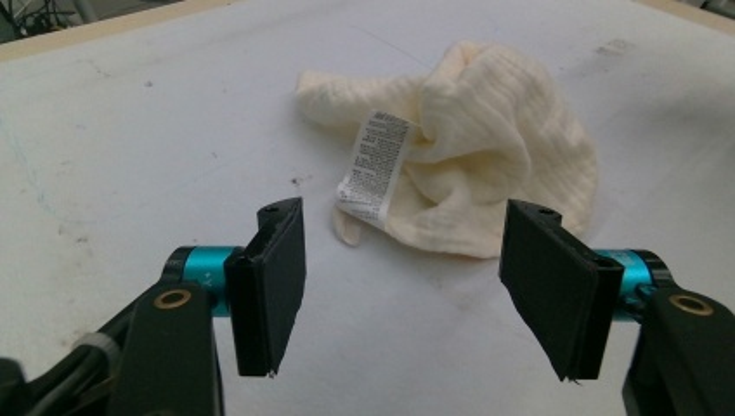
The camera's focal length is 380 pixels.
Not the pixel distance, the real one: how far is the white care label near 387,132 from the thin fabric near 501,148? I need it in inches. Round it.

2

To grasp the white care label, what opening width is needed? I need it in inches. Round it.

1

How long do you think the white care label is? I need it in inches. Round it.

2

